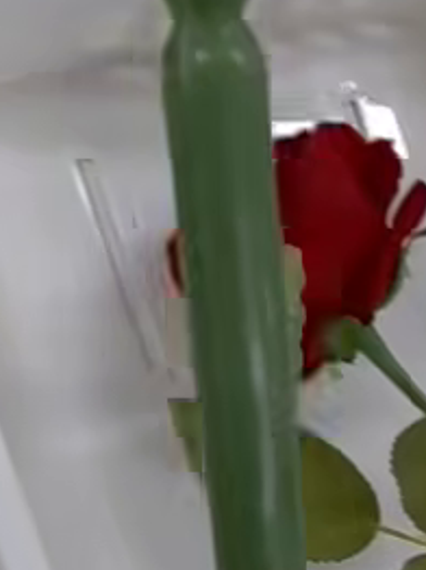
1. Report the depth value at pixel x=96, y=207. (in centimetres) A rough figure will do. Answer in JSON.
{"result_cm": 30}
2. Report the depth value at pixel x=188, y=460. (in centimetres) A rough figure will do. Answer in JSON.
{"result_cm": 29}
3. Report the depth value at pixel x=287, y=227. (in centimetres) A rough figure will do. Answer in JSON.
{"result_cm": 24}
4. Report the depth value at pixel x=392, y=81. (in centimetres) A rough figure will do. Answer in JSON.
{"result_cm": 35}
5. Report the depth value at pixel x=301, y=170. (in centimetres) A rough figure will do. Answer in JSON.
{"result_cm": 25}
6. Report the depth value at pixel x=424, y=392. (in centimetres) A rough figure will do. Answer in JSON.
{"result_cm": 33}
